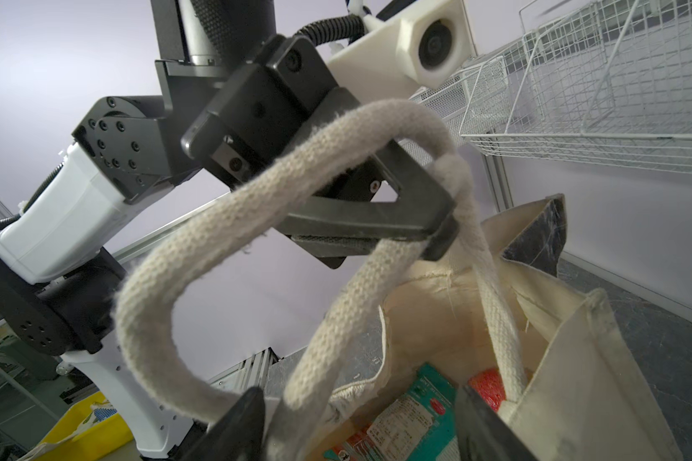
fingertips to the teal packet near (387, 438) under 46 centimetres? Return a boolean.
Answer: True
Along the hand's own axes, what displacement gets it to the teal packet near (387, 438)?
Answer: Right by 3.5 centimetres / down by 23.1 centimetres / forward by 12.3 centimetres
